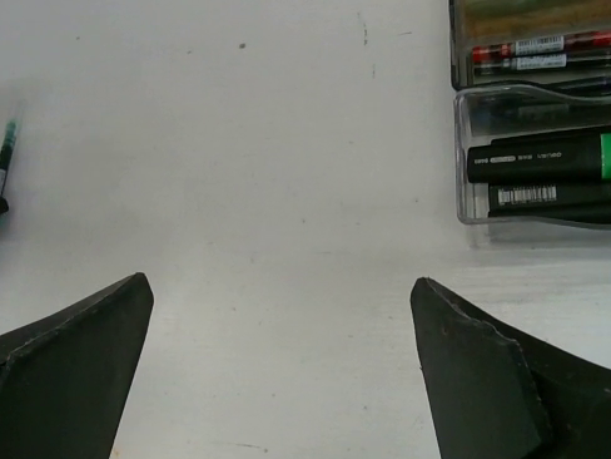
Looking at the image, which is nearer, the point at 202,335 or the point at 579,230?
the point at 579,230

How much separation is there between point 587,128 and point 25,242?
466 millimetres

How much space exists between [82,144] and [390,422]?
372 millimetres

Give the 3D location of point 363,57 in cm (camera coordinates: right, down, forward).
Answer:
(4.6, -13.6, 39.0)

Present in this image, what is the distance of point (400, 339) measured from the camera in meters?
0.313

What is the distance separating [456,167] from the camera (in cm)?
30.7

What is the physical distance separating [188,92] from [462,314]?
0.385m

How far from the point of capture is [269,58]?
1.382ft

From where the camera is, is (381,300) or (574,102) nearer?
(574,102)

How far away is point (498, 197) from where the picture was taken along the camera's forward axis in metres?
0.304

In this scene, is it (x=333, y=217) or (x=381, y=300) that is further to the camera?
(x=333, y=217)

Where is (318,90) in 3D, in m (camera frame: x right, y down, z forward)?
(0.010, -0.111, 0.394)

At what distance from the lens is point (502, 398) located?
0.085 metres

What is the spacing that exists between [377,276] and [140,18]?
36.6 cm

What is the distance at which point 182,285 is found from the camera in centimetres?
38.1

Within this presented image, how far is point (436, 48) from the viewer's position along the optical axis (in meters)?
0.370

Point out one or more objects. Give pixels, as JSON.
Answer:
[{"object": "clear tray", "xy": [462, 163]}]

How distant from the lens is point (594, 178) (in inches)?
10.97
